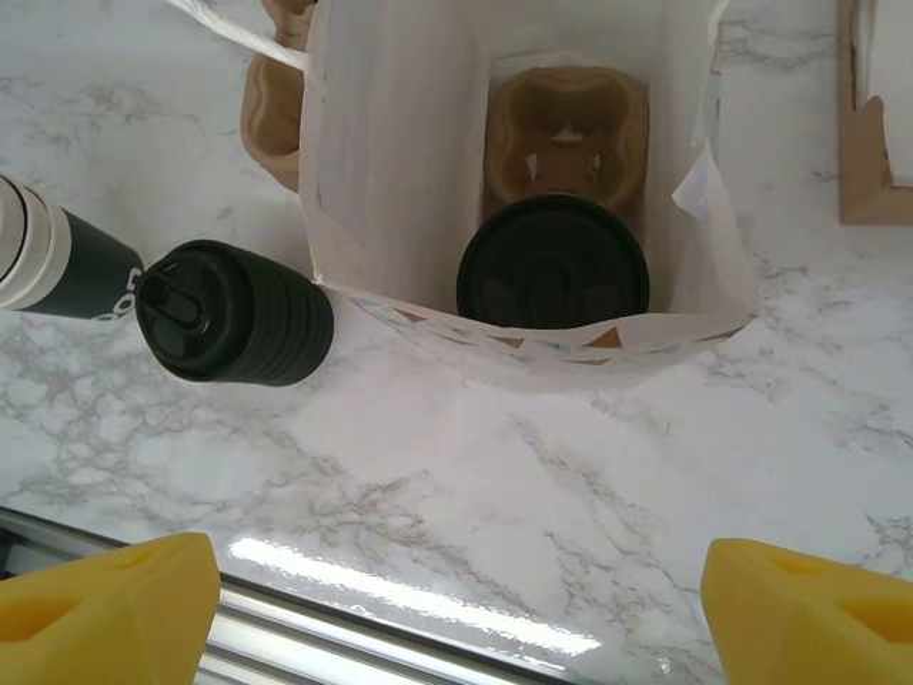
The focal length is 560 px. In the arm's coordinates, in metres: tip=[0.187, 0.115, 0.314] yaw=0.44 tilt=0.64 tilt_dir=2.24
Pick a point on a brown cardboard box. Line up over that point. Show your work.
Brown cardboard box: pixel (873, 129)
Spot straight below the gripper: (536, 480)
Gap right in the image ≈ 0.211 m
Gap up in the image ≈ 0.210 m
Image right, in the arm's axes = (cos(yaw), sin(yaw)) = (cos(0.44), sin(0.44)) = (0.905, 0.426)
Image up, in the arm's axes = (-sin(yaw), cos(yaw)) = (-0.426, 0.905)
Move = gap right · image right + gap up · image up = 0.211 · (0.905, 0.426) + 0.210 · (-0.426, 0.905) = (0.101, 0.280) m
New position = tip + move = (0.187, 0.115) + (0.101, 0.280) = (0.288, 0.395) m
Length of the move = √(0.101² + 0.280²) = 0.298 m
Lined up before moving (within 0.02 m)? 0.298 ≥ 0.02, so no
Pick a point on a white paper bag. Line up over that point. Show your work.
White paper bag: pixel (387, 171)
Spot straight below the gripper: (536, 480)
Gap right in the image ≈ -0.047 m
Gap up in the image ≈ 0.128 m
Image right, in the arm's axes = (cos(yaw), sin(yaw)) = (cos(0.44), sin(0.44)) = (0.905, 0.426)
Image up, in the arm's axes = (-sin(yaw), cos(yaw)) = (-0.426, 0.905)
Move = gap right · image right + gap up · image up = -0.047 · (0.905, 0.426) + 0.128 · (-0.426, 0.905) = (-0.097, 0.096) m
New position = tip + move = (0.187, 0.115) + (-0.097, 0.096) = (0.090, 0.211) m
Length of the move = √((-0.097)² + 0.096²) = 0.136 m
Lined up before moving (within 0.02 m)? 0.136 ≥ 0.02, so no
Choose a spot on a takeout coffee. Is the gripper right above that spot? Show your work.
Takeout coffee: pixel (555, 263)
Spot straight below the gripper: (536, 480)
Gap right in the image ≈ 0.017 m
Gap up in the image ≈ 0.102 m
Image right, in the arm's axes = (cos(yaw), sin(yaw)) = (cos(0.44), sin(0.44)) = (0.905, 0.426)
Image up, in the arm's axes = (-sin(yaw), cos(yaw)) = (-0.426, 0.905)
Move = gap right · image right + gap up · image up = 0.017 · (0.905, 0.426) + 0.102 · (-0.426, 0.905) = (-0.028, 0.100) m
New position = tip + move = (0.187, 0.115) + (-0.028, 0.100) = (0.159, 0.215) m
Length of the move = √((-0.028)² + 0.100²) = 0.104 m
Lined up (within 0.02 m)? 0.104 ≥ 0.02, so no
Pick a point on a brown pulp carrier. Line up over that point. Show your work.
Brown pulp carrier: pixel (569, 120)
Spot straight below the gripper: (536, 480)
Gap right in the image ≈ 0.032 m
Gap up in the image ≈ 0.256 m
Image right, in the arm's axes = (cos(yaw), sin(yaw)) = (cos(0.44), sin(0.44)) = (0.905, 0.426)
Image up, in the arm's axes = (-sin(yaw), cos(yaw)) = (-0.426, 0.905)
Move = gap right · image right + gap up · image up = 0.032 · (0.905, 0.426) + 0.256 · (-0.426, 0.905) = (-0.080, 0.245) m
New position = tip + move = (0.187, 0.115) + (-0.080, 0.245) = (0.107, 0.360) m
Length of the move = √((-0.080)² + 0.245²) = 0.258 m
Lined up before moving (within 0.02 m)? 0.258 ≥ 0.02, so no
